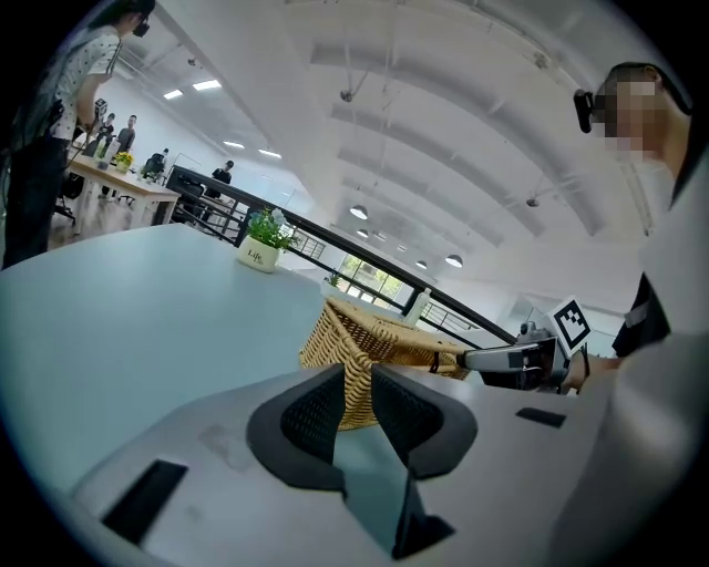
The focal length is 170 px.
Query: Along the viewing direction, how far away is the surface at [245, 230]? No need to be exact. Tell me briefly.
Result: Roughly 1.2 meters.
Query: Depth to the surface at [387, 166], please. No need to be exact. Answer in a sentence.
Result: The surface at [387, 166] sits about 3.8 meters away.
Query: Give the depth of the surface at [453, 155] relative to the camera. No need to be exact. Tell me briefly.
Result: 2.6 meters.
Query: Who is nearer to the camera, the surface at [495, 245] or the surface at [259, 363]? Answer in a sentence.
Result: It's the surface at [259, 363].
